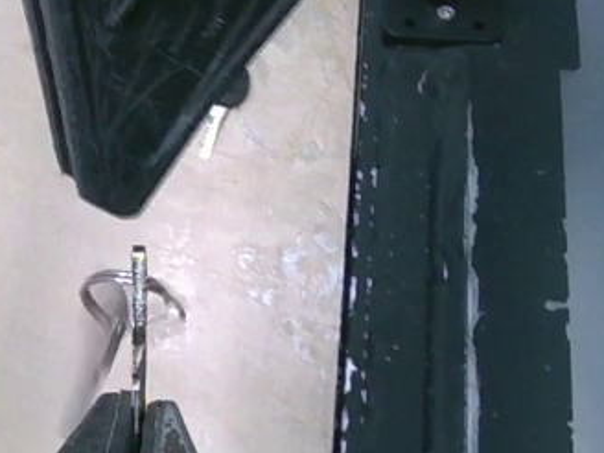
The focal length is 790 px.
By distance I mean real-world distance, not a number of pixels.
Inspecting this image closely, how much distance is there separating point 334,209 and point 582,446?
0.17 m

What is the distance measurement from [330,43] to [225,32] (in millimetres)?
362

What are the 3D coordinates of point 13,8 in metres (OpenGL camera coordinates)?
(-0.185, 0.140, -0.496)

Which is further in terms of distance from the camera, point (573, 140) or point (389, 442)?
point (573, 140)

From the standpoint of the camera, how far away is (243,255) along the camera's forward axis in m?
0.44

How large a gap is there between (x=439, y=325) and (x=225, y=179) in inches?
5.59

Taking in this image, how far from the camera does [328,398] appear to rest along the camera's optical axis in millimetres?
406

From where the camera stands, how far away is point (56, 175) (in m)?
0.45

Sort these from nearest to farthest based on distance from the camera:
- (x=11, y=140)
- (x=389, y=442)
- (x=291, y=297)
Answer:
(x=389, y=442) < (x=291, y=297) < (x=11, y=140)

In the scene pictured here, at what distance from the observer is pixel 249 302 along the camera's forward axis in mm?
425

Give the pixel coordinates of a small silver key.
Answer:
(137, 315)

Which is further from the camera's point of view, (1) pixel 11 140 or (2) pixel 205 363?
(1) pixel 11 140

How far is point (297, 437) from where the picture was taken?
1.302 ft

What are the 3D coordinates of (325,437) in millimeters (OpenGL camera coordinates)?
(11, -106, -398)

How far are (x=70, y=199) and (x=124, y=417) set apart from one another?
34.1 centimetres

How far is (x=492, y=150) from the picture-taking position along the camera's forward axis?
46.4 cm

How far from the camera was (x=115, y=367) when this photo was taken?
1.326 feet

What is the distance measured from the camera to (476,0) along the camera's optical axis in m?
0.50
